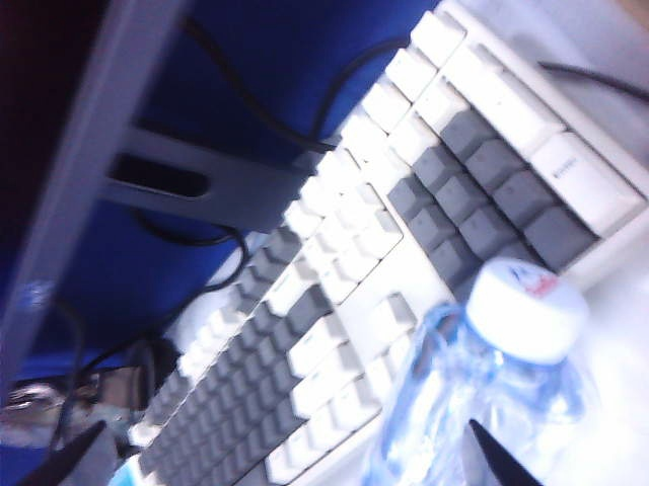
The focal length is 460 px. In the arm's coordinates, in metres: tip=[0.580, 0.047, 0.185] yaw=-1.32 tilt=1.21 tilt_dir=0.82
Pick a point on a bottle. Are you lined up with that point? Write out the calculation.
Bottle: at (485, 361)
Spot straight below the gripper: (627, 426)
Offset right in the image ≈ -0.012 m
Offset up in the image ≈ 0.019 m
Image right, in the arm's axes = (cos(yaw), sin(yaw)) = (cos(-1.32), sin(-1.32)) = (0.248, -0.969)
Image up, in the arm's axes = (-sin(yaw), cos(yaw)) = (0.969, 0.248)
Move = offset right × image right + offset up × image up = -0.012 × (0.248, -0.969) + 0.019 × (0.969, 0.248) = (0.015, 0.016) m
New position = tip + move = (0.580, 0.047) + (0.015, 0.016) = (0.595, 0.063) m
Distance to move = √(0.015² + 0.016²) = 0.022 m
Lined up (within 0.02 m)? 0.022 ≥ 0.02, so no
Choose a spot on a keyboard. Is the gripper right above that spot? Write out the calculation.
Keyboard: at (464, 164)
Spot straight below the gripper: (627, 426)
Offset right in the image ≈ -0.024 m
Offset up in the image ≈ 0.105 m
Image right, in the arm's axes = (cos(yaw), sin(yaw)) = (cos(-1.32), sin(-1.32)) = (0.248, -0.969)
Image up, in the arm's axes = (-sin(yaw), cos(yaw)) = (0.969, 0.248)
Move = offset right × image right + offset up × image up = -0.024 × (0.248, -0.969) + 0.105 × (0.969, 0.248) = (0.096, 0.049) m
New position = tip + move = (0.580, 0.047) + (0.096, 0.049) = (0.676, 0.096) m
Distance to move = √(0.096² + 0.049²) = 0.108 m
Lined up (within 0.02 m)? 0.108 ≥ 0.02, so no
